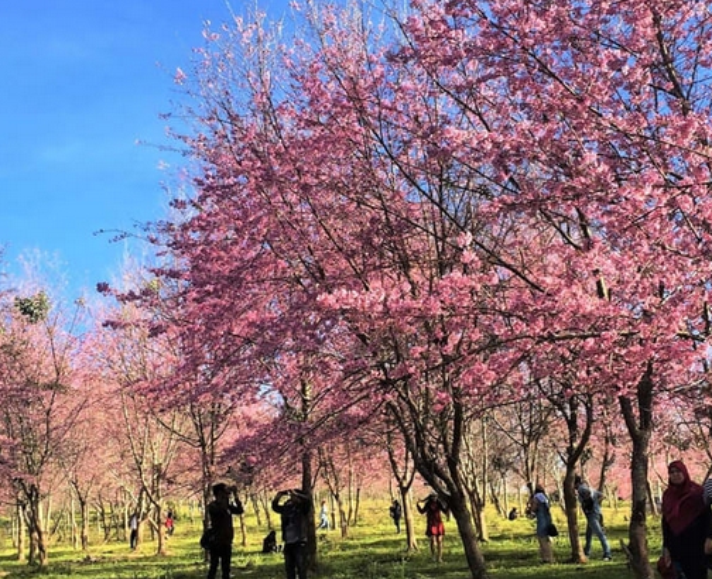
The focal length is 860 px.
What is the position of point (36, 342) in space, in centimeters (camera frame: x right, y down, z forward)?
(-1039, 171, 2806)

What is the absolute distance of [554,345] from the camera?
9.48 metres

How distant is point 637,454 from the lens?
10.7 m

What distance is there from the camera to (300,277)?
13.2m

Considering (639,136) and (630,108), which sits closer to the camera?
(639,136)

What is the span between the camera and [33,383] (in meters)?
26.5

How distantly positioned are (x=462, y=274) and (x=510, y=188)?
1178 mm

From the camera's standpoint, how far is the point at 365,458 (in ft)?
94.2

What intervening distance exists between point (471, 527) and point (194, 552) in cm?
1864

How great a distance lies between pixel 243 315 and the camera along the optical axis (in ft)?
42.8

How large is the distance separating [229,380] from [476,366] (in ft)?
18.1

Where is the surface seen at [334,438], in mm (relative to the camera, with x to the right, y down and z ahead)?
(-363, 2466, 14398)

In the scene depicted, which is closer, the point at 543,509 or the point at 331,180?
the point at 331,180

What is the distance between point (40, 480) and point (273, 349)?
1632 cm

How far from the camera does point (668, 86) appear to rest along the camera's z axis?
9.40 meters

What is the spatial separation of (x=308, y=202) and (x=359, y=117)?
156 centimetres

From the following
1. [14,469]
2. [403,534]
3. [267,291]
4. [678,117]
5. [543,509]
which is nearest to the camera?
[678,117]

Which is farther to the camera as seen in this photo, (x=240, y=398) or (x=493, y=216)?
(x=240, y=398)

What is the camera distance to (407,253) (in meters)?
12.7

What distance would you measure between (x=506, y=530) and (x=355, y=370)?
19.5 metres

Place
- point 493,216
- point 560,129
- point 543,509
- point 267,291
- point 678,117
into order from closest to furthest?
1. point 678,117
2. point 560,129
3. point 493,216
4. point 267,291
5. point 543,509

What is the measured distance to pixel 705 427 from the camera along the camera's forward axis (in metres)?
25.9

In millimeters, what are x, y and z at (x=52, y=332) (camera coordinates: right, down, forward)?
(-9828, 1387, 28015)
